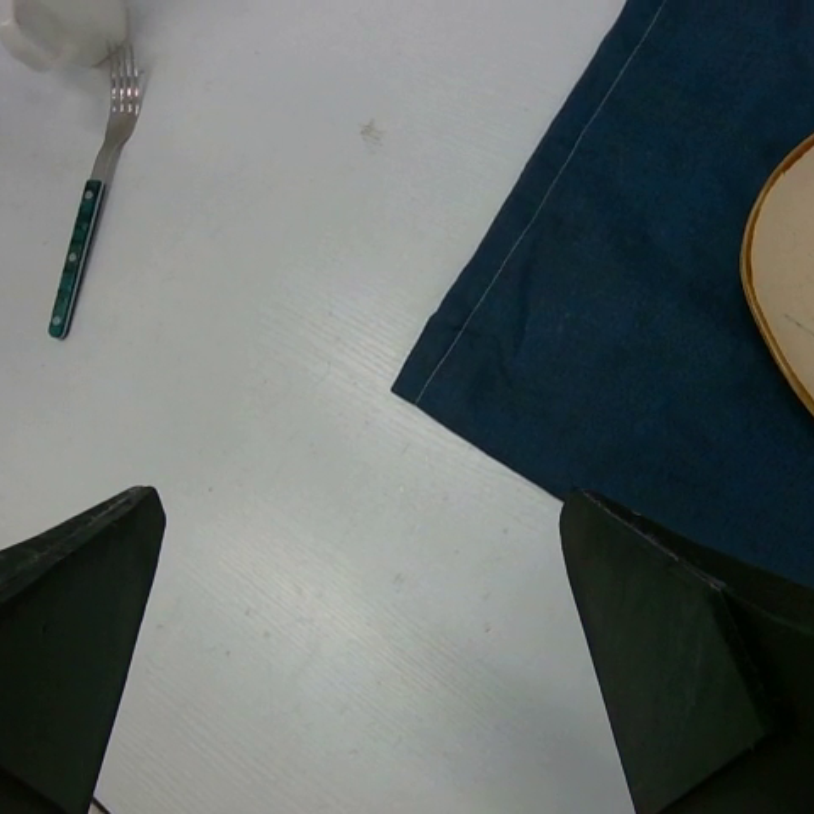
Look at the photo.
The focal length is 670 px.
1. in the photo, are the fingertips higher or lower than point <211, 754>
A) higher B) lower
A
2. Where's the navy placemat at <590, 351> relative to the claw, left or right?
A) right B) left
A
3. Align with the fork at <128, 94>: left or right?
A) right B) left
B
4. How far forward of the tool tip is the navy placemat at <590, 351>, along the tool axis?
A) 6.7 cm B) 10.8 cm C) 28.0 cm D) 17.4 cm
D
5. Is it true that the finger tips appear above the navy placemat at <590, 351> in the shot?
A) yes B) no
B
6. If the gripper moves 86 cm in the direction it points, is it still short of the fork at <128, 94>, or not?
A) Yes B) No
B
